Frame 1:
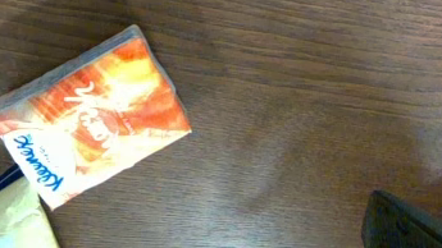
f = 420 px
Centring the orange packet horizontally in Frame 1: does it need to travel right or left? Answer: right
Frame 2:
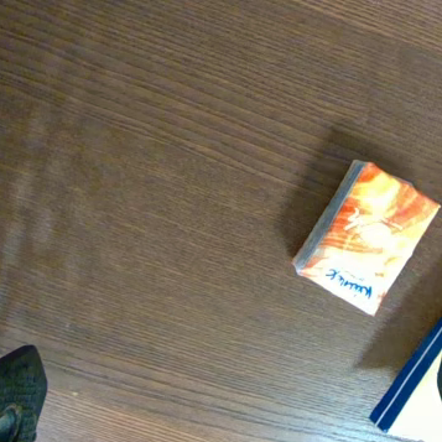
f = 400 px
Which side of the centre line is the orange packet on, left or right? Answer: right
